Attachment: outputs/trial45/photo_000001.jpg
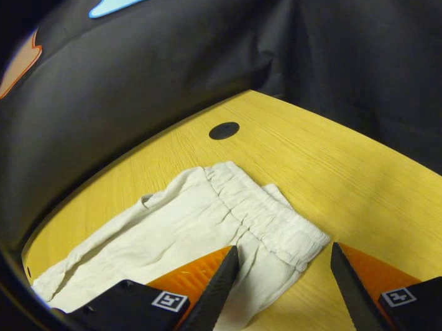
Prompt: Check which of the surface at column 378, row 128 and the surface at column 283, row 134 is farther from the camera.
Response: Farther: the surface at column 378, row 128

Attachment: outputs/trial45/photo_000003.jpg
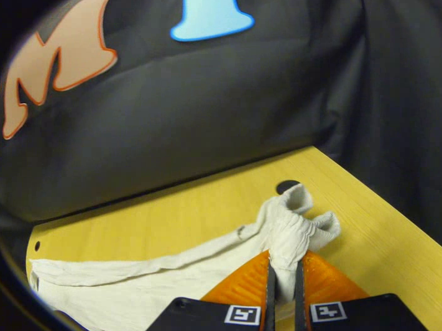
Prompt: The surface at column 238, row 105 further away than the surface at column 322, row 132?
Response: no

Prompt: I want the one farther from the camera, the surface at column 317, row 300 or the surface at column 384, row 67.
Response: The surface at column 384, row 67.

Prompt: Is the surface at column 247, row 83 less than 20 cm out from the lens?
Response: no

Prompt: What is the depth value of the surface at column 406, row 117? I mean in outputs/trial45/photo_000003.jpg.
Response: I'd say 34.6 cm.

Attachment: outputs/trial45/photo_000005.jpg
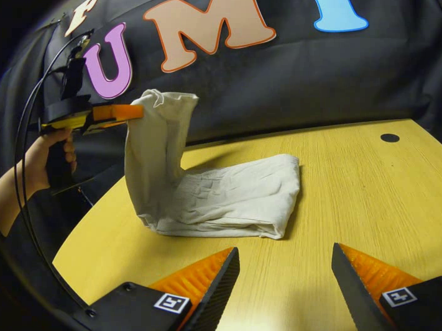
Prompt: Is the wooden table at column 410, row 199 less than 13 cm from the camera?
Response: no

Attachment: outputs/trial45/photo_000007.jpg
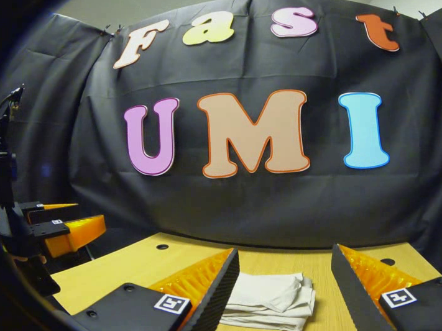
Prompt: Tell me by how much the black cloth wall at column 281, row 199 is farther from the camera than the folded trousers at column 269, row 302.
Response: Close to 26.9 cm.

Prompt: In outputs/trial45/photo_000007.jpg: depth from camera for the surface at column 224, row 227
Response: 72.9 cm, roughly.

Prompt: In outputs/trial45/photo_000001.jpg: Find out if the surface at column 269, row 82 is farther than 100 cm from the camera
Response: no

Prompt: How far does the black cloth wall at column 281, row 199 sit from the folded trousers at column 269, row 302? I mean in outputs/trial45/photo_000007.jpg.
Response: It's about 37.6 cm.

